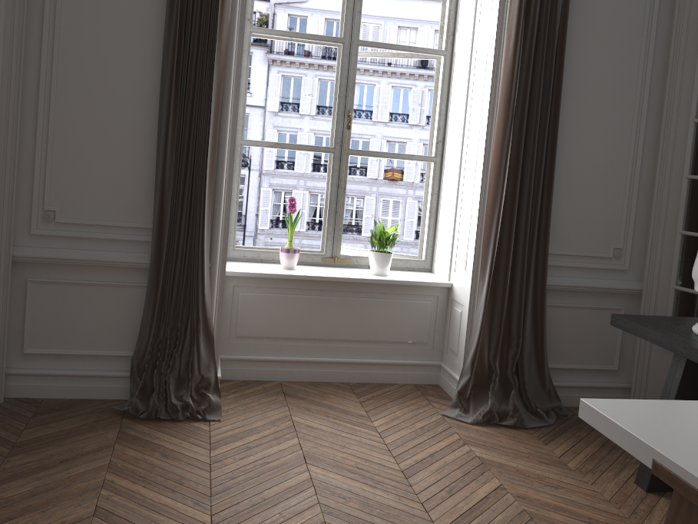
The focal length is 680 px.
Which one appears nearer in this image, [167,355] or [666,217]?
[167,355]

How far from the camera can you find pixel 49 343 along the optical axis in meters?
3.71

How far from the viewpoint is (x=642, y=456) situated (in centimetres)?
189

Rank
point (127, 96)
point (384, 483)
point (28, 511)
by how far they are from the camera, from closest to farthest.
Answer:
point (28, 511) < point (384, 483) < point (127, 96)

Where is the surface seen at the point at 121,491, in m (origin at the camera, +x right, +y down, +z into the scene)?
(-0.93, 0.93, 2.86)

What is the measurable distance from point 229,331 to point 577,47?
277 cm

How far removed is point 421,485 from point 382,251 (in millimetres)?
1724

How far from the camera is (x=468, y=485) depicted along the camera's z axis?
126 inches

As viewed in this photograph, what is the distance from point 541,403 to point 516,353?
363 millimetres

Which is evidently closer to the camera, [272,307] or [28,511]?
[28,511]

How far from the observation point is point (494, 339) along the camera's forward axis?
4.09 meters

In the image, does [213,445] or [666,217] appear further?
[666,217]

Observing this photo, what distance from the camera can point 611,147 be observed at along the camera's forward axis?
4230mm

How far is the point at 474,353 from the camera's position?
4065 mm

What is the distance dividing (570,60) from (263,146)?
2007 millimetres

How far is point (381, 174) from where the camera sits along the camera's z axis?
7.52 meters

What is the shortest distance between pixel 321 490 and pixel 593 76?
9.49ft

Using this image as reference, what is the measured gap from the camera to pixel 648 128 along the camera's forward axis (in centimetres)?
426

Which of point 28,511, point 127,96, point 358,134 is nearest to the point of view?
point 28,511

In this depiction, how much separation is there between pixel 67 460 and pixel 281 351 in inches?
61.6

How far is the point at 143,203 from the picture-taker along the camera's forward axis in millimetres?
3700

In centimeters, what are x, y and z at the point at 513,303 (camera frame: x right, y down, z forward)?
(98, 24, 411)

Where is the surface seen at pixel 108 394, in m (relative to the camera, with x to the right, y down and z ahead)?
(-1.33, 0.73, 3.80)
